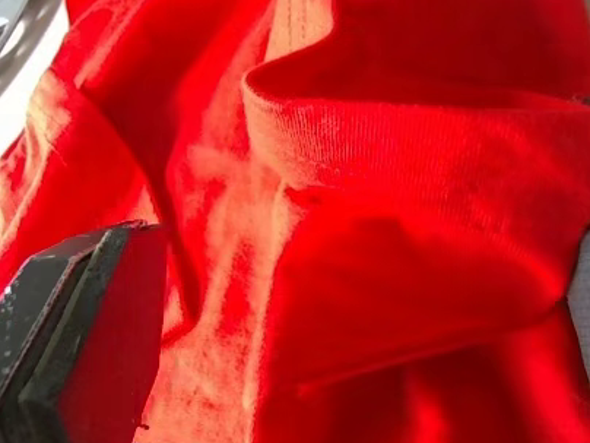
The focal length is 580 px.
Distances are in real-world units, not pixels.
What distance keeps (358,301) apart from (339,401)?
0.02m

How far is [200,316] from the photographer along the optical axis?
143mm

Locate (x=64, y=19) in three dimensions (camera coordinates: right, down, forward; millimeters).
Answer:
(-113, -99, 278)

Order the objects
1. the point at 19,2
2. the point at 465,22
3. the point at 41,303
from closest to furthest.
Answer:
the point at 41,303 < the point at 465,22 < the point at 19,2

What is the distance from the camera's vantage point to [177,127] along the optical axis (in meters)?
0.18

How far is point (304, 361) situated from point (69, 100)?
0.426ft

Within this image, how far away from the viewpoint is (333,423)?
0.316 ft

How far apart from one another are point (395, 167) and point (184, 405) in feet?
0.27

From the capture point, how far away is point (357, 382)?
3.80 inches

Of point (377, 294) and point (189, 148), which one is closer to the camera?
point (377, 294)

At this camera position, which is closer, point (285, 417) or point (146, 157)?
point (285, 417)

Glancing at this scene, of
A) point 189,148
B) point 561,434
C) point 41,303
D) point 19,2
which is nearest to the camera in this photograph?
point 41,303

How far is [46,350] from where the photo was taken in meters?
0.06

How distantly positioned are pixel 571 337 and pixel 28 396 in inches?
3.04

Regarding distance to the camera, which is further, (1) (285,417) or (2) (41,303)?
(1) (285,417)

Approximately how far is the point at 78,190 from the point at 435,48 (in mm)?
111

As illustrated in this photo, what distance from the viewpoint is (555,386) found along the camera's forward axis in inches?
3.47

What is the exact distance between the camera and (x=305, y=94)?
0.299 feet

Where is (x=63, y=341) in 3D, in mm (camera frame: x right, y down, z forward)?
(-25, 13, 63)

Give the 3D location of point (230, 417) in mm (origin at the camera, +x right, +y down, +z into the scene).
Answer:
(-14, 42, 124)

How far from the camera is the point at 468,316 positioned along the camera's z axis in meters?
0.09

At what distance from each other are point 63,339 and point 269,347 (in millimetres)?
36

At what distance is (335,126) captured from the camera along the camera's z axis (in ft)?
0.26
